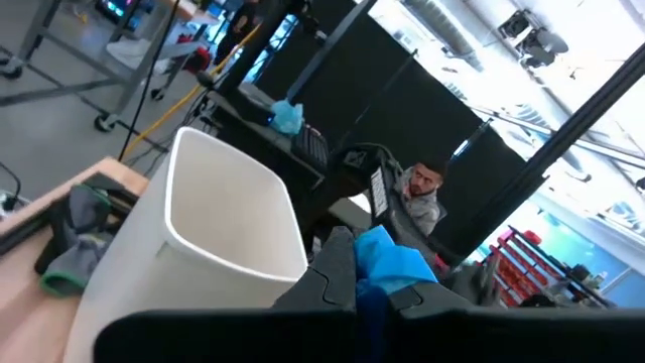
1. Which has the lower depth value, the point at <27, 184> or the point at <226, 107>?
The point at <226, 107> is nearer.
2. Now determine: the point at <228, 182> or the point at <128, 179>, which is farther from the camera?
I'd go with the point at <128, 179>.
3. i need the depth for the point at <76, 212>
Measure in centimeters. Round it.
It's roughly 57 cm from the lens.
4. camera to the point at <230, 191> distance pls
Measure in centimeters. Round it.
51 cm or so.
5. What's the camera depth reading for the point at <285, 23>? Measure in centimeters. Round it.
Maybe 101 cm.
6. Measure the point at <230, 191> to the point at <226, 107>, straight line. Measure in centimeters. Round it.
Looks like 56 cm.
